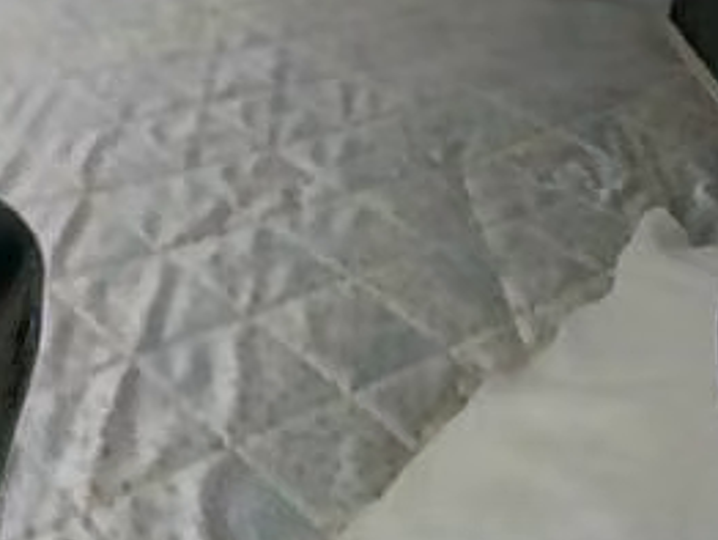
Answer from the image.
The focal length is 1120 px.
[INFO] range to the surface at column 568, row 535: 0.444m
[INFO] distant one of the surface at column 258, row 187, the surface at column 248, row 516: the surface at column 258, row 187
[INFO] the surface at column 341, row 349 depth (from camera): 0.760m
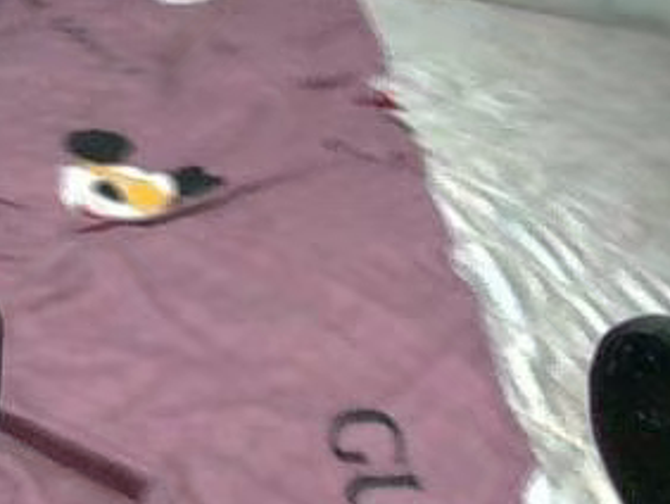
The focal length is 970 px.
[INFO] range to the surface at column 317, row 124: 0.912m
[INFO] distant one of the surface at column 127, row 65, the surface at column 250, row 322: the surface at column 127, row 65
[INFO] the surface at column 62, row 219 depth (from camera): 0.685m
